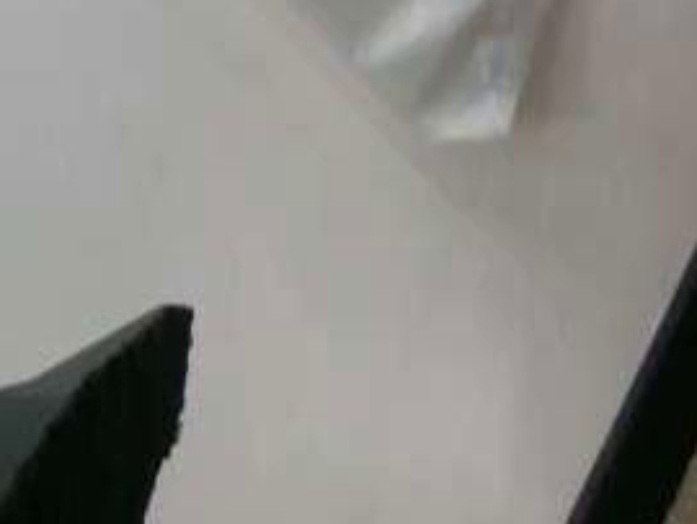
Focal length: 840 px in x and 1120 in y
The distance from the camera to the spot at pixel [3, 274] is 348 mm.
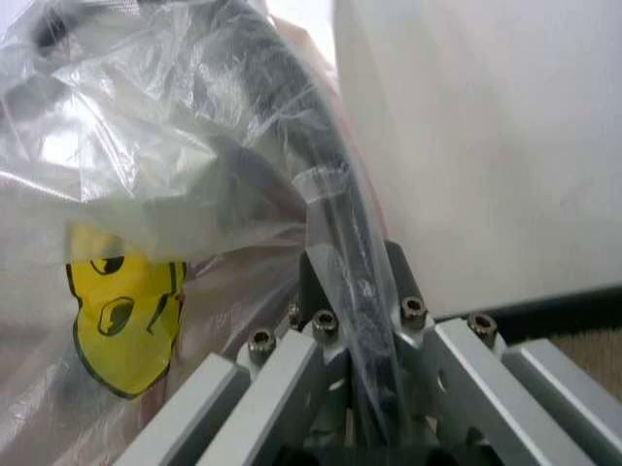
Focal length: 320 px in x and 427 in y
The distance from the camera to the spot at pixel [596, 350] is 401 mm.
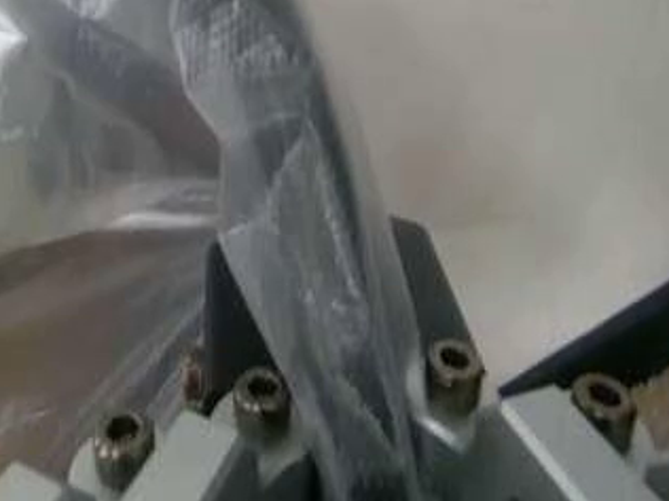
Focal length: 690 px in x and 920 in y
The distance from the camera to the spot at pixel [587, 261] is 485 mm.
